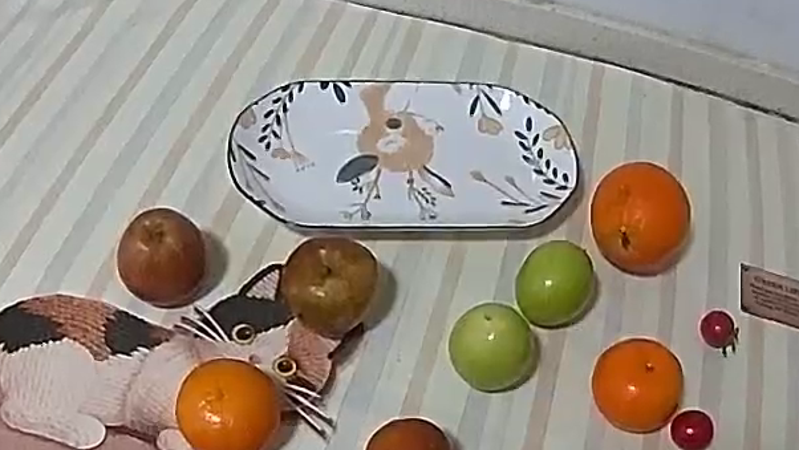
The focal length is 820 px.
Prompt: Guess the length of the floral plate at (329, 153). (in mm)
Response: Roughly 281 mm

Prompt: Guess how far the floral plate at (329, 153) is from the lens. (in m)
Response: Roughly 0.658 m

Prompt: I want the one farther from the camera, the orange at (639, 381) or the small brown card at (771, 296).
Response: The small brown card

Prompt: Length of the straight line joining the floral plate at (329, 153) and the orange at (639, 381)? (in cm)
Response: Roughly 30.4 cm

